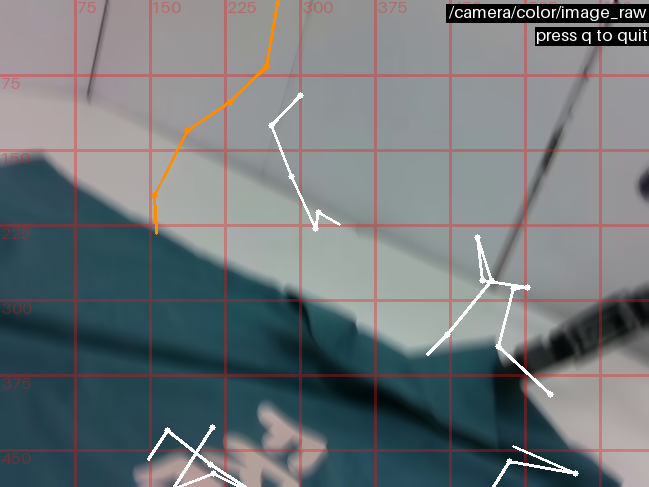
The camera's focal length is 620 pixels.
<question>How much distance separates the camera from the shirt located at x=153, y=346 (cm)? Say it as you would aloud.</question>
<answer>Thirty-seven centimetres.</answer>
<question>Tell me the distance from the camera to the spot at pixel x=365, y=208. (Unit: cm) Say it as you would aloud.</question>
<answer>Eighty-nine centimetres.</answer>
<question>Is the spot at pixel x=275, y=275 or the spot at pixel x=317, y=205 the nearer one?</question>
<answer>The spot at pixel x=275, y=275.</answer>
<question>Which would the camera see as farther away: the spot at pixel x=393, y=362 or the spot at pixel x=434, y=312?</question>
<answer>The spot at pixel x=434, y=312.</answer>
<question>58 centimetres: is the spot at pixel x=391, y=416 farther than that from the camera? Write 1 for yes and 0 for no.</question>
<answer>0</answer>
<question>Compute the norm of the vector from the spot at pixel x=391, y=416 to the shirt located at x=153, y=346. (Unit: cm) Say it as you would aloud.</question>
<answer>Sixteen centimetres.</answer>
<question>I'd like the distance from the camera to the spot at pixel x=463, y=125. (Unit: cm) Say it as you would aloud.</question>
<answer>Eighty-one centimetres.</answer>
